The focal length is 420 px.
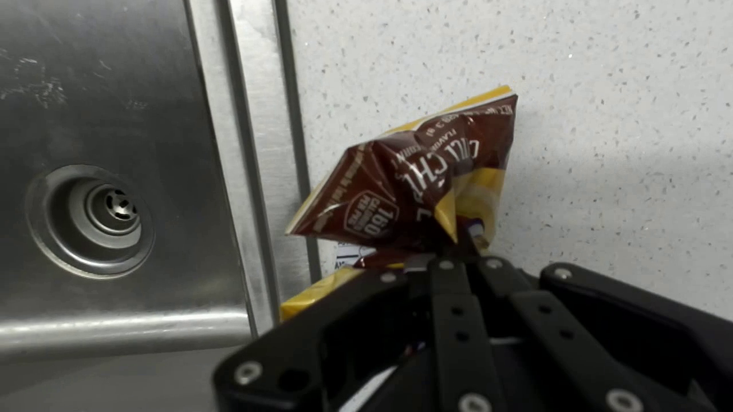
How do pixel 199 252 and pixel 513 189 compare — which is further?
pixel 199 252

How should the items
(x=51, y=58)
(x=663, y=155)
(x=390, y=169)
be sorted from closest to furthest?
(x=390, y=169) < (x=663, y=155) < (x=51, y=58)

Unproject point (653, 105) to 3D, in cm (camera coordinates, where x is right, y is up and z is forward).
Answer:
(16.3, 5.5, 24.1)

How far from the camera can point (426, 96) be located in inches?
9.26

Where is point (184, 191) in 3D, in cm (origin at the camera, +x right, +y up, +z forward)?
(-17.1, 0.9, 38.4)

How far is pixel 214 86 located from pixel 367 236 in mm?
138

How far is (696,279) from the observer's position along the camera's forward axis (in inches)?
11.01

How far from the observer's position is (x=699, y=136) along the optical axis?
24.7cm

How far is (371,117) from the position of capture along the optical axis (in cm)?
23.8

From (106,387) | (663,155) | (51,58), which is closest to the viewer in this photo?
(663,155)

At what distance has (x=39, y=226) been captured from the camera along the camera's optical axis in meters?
0.400

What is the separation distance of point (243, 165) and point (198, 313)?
230mm

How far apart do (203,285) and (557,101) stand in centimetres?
35.1

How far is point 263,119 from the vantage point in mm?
233

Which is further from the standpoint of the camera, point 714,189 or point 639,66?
point 714,189

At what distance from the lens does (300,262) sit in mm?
265

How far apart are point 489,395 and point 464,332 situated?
0.060 ft

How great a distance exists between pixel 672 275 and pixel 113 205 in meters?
0.482

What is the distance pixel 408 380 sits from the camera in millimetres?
82

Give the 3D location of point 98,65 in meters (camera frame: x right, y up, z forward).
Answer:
(-0.225, 0.112, 0.345)

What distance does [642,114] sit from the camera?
0.242m

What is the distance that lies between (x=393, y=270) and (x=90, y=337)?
40.9 centimetres
